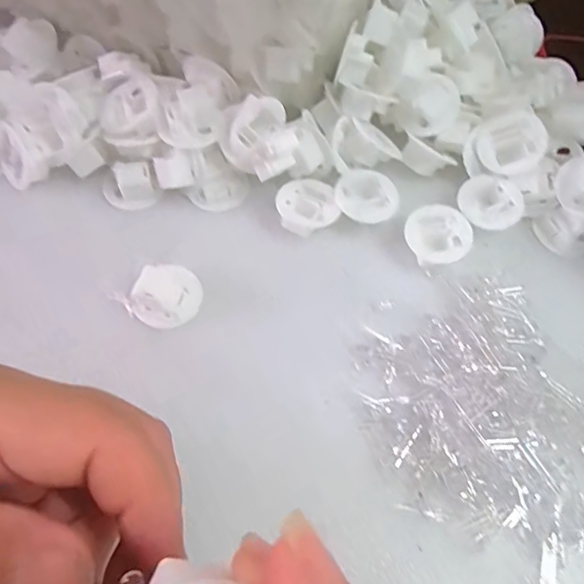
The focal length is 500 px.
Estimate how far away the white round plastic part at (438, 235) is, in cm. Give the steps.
Opposite edges: (404, 234), (473, 234)
True size ≈ 3.5 cm
Apparent size = 473 - 404 = 69 px
Distance from the camera = focal length · true size / apparent size = 500 · 3.5 / 69 = 25.4 cm
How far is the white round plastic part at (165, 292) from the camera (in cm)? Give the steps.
Opposite edges: (128, 297), (203, 297)
True size ≈ 3.6 cm
Apparent size = 203 - 128 = 75 px
Distance from the camera = focal length · true size / apparent size = 500 · 3.6 / 75 = 24.0 cm
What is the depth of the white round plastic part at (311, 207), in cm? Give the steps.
Opposite edges: (276, 207), (339, 208)
True size ≈ 3.3 cm
Apparent size = √((339 - 276)² + (208 - 207)²) = 63 px
Distance from the camera = focal length · true size / apparent size = 500 · 3.3 / 63 = 26.2 cm
